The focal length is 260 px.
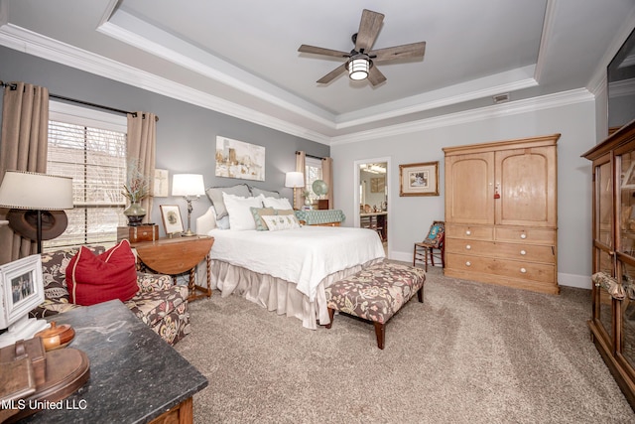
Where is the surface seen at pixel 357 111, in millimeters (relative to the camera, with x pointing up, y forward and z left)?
(1817, 4758, -729)

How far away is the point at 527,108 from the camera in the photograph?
369 cm

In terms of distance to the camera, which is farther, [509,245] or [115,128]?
[509,245]

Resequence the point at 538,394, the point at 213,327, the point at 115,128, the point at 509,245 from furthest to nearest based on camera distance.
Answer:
the point at 509,245 > the point at 115,128 > the point at 213,327 > the point at 538,394

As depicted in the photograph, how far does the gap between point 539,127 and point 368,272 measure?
10.8 ft

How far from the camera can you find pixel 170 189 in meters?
3.19

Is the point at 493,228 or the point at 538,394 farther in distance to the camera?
the point at 493,228

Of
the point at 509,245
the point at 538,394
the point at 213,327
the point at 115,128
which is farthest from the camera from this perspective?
the point at 509,245

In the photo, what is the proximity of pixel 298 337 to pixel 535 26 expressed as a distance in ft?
11.7

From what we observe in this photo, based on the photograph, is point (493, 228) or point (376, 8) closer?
point (376, 8)

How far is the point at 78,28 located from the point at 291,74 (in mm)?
2106

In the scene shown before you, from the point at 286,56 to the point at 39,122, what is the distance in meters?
2.41

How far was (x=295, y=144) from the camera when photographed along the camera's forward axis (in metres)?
4.89

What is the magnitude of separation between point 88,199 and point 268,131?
8.51ft

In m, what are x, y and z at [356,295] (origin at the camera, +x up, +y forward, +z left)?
(-0.66, 2.07, -0.31)

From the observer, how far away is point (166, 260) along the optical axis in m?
2.50

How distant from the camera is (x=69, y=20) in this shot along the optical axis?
82.7 inches

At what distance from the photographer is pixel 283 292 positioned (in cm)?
257

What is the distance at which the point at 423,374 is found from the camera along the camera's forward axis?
1.66m

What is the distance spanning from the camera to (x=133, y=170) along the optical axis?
9.05ft

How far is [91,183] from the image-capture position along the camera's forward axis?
8.59 ft

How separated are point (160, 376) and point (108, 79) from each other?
322 cm

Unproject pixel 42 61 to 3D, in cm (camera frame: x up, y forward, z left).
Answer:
(134, 234, 245)
